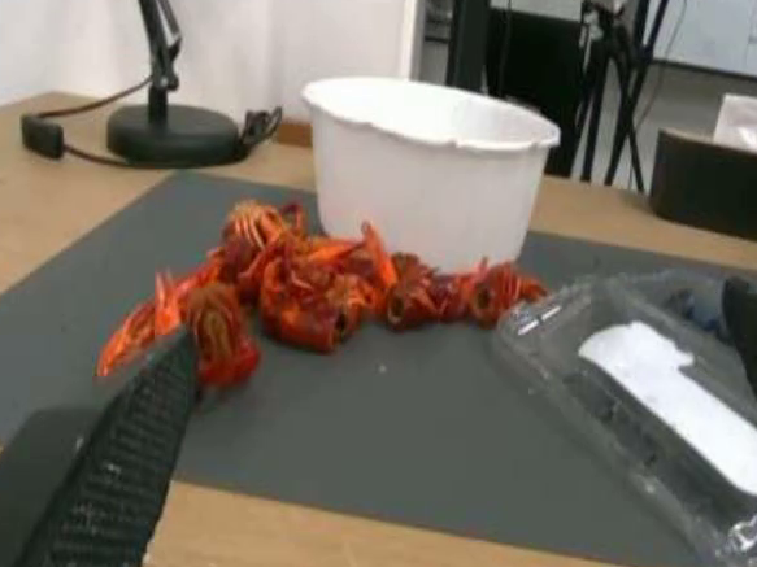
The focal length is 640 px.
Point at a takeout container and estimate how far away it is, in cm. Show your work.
Position in the image: (431, 162)
Endpoints: (313, 136), (533, 203)
Size in pixels = √((533 - 313)² + (203 - 136)²) = 230 px
Actual size ≈ 18.2 cm
Depth = focal length · actual size / size in pixels = 640 · 18.2 / 230 = 50.6 cm
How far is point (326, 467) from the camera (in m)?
0.31
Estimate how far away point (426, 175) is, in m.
0.47
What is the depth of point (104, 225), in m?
0.51
